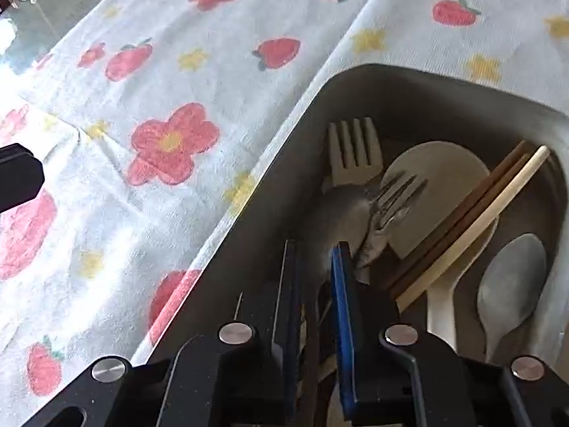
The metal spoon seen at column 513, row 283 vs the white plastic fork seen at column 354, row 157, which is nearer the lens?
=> The metal spoon
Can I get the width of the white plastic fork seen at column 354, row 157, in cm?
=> 2.4 centimeters
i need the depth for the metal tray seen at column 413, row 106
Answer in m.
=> 0.184 meters
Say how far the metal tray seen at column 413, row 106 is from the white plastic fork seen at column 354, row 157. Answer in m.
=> 0.036 meters
